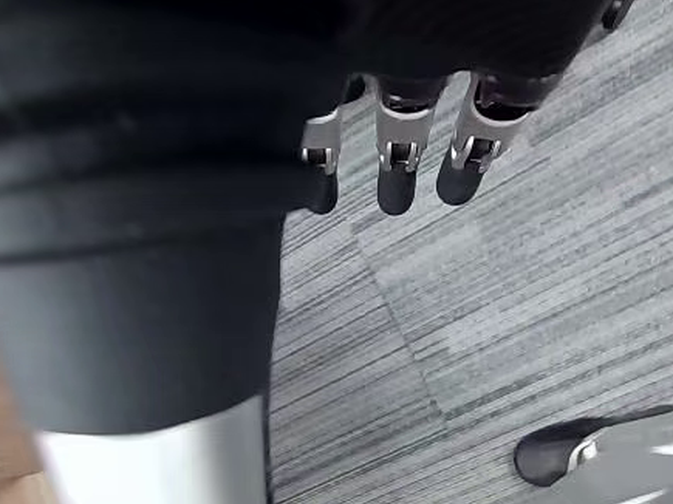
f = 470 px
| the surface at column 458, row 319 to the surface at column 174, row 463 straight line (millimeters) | 562 |
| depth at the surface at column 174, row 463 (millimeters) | 49 |
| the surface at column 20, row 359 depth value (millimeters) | 47 |
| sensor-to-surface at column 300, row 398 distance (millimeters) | 624 |
